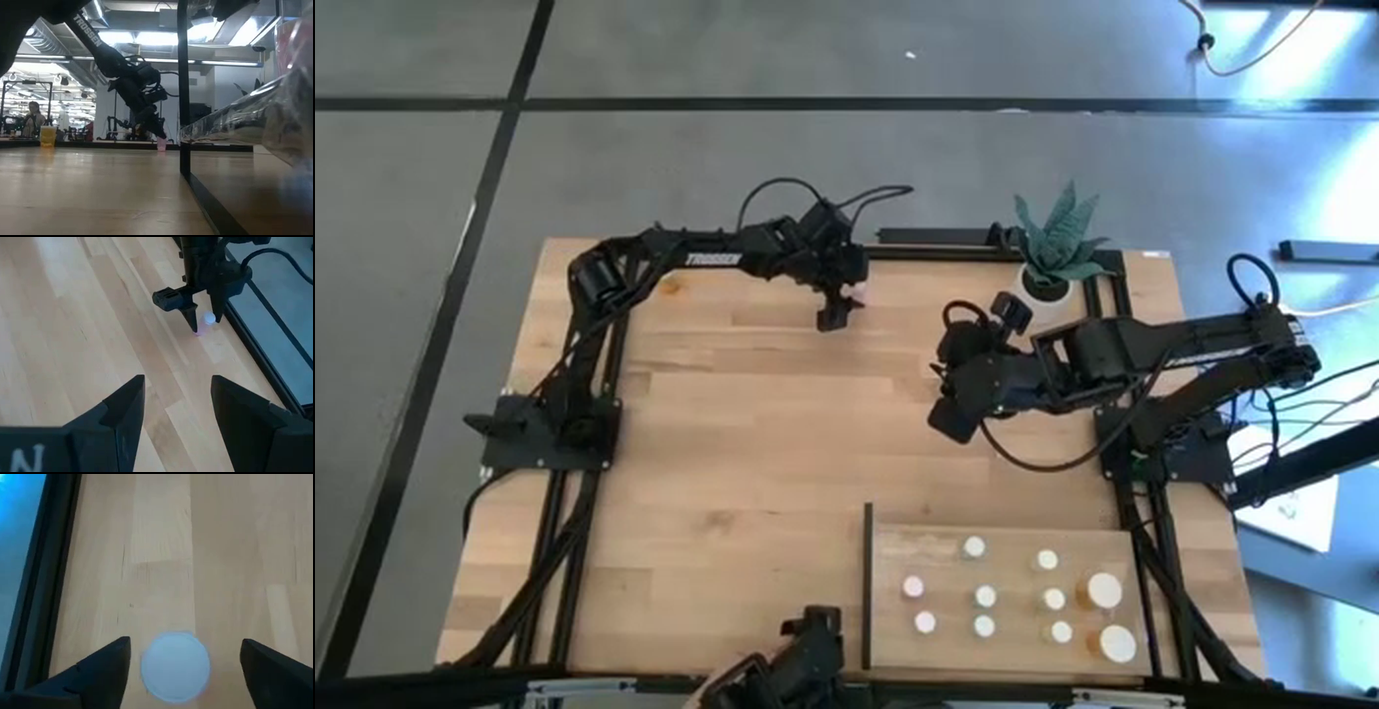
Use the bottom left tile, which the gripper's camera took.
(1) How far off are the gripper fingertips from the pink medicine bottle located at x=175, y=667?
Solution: Approximately 26 millimetres.
